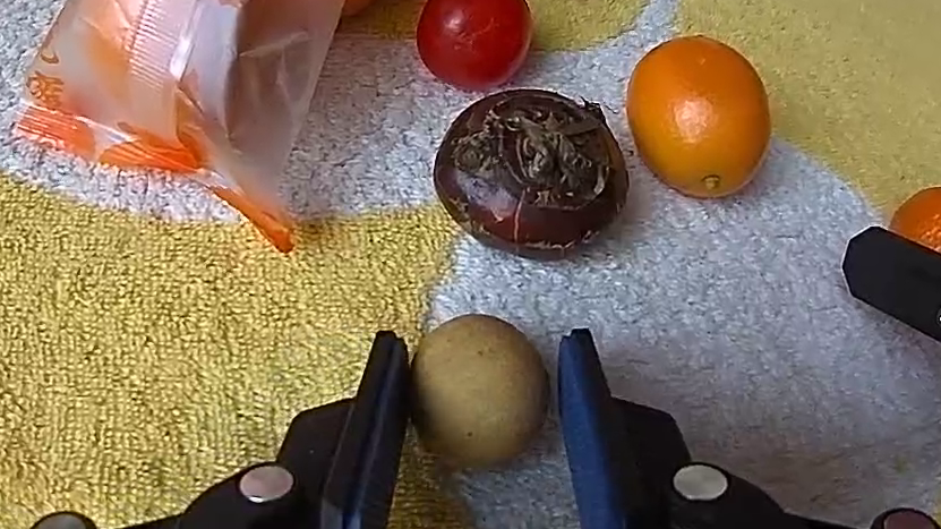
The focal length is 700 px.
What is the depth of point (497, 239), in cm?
14.5
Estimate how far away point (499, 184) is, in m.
0.14
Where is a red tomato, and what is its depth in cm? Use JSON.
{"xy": [476, 30], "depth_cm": 16.8}
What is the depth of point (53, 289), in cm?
12.1
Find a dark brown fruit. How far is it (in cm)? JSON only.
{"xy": [532, 171], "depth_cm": 14.2}
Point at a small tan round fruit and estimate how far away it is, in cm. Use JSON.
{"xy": [481, 407], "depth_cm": 11.2}
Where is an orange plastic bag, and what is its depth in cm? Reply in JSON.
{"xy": [219, 5], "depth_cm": 11.8}
